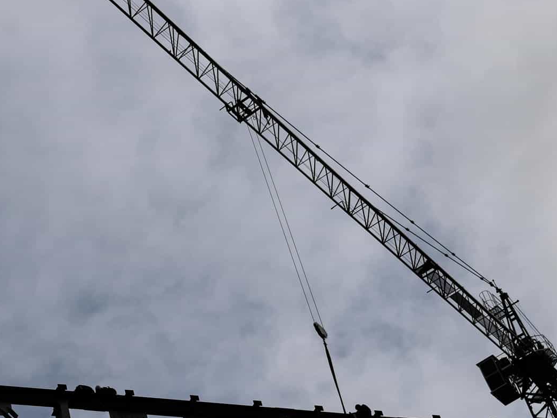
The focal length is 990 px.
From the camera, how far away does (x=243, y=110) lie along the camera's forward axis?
5674 centimetres

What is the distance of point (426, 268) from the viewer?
5726 centimetres

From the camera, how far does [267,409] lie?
20.5 metres

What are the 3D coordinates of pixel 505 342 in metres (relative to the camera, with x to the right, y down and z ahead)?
(13.05, 7.71, 58.82)

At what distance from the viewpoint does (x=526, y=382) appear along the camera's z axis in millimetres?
56999

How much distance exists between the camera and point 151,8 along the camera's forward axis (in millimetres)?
55982

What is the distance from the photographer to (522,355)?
57584 mm

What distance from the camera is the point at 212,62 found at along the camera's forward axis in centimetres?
5663

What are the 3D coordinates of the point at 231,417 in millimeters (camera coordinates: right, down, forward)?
(-949, 4224, 20018)

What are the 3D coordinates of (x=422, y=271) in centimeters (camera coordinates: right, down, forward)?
(811, 356, 5724)

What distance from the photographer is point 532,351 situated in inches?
2263

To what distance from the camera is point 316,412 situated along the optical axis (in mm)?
20949
